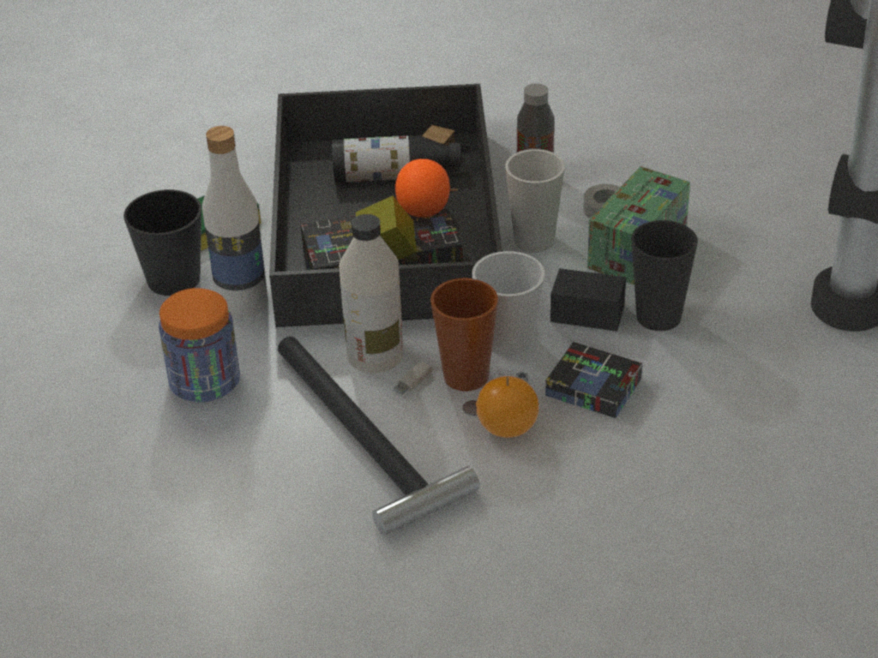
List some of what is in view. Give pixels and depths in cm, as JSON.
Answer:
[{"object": "jar", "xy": [199, 345], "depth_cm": 172.5}]

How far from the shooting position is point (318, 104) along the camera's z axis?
2127mm

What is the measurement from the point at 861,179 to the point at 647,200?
27.6 cm

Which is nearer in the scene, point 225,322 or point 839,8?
point 839,8

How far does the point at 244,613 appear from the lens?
155.4 centimetres

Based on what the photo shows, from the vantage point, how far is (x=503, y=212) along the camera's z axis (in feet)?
6.68

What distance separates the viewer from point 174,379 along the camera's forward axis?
176.7 cm

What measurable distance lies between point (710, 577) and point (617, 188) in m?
0.62

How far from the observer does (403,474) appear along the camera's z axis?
1.66 meters

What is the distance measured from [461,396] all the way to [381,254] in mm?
179

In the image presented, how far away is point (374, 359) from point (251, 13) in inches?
32.90

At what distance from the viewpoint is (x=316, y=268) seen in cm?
188.9

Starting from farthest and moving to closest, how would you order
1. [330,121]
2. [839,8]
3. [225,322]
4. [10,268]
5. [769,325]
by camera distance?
1. [330,121]
2. [10,268]
3. [769,325]
4. [225,322]
5. [839,8]

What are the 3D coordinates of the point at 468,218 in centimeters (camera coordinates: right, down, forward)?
(3.6, -13.6, 202.3)

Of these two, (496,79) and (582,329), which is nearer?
(582,329)

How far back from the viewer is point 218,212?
1801mm

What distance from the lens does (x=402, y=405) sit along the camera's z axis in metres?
1.77

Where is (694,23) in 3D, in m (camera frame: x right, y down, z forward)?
(0.367, -0.439, 2.377)
